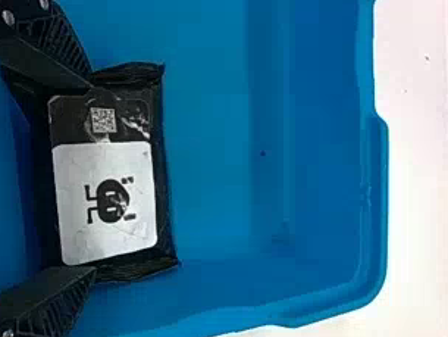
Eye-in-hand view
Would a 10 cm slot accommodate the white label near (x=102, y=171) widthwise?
Yes.
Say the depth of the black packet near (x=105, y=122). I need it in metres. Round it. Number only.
0.18
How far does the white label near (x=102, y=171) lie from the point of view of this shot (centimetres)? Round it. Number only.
18
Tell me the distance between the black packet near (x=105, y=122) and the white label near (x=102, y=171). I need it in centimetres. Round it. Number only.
3
